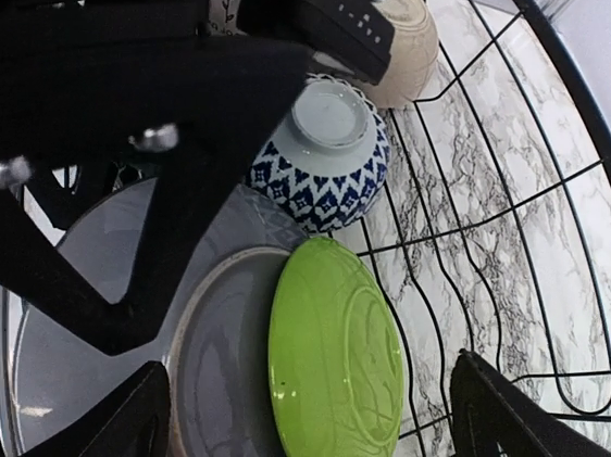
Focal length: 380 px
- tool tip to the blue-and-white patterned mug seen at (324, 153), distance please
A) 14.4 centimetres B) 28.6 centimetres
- A)
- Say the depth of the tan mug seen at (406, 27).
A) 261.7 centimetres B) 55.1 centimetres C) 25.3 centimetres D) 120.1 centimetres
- C)
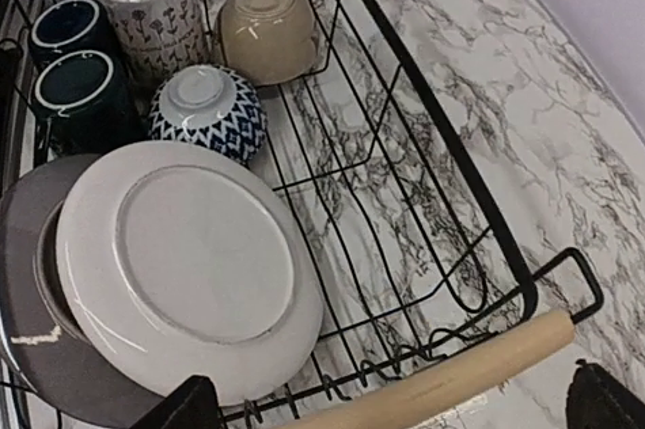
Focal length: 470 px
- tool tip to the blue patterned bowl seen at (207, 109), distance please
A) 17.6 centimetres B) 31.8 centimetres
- B)
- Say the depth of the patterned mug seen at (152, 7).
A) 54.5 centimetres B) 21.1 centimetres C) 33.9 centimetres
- C)
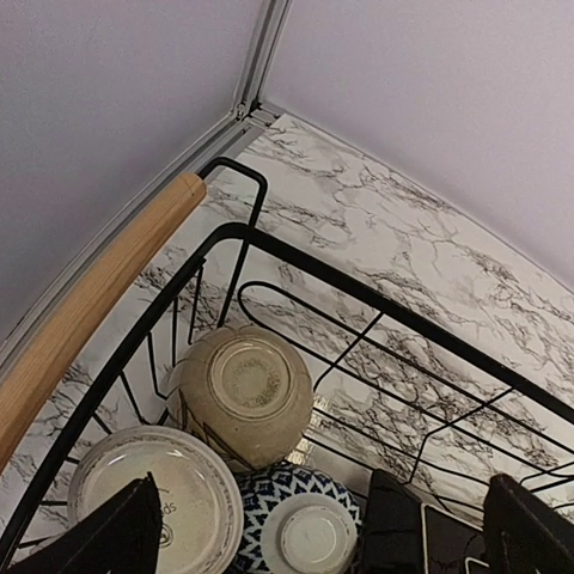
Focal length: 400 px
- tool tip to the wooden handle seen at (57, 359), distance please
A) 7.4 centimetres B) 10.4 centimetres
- B)
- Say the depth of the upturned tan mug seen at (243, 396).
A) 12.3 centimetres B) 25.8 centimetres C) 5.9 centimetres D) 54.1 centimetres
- B)
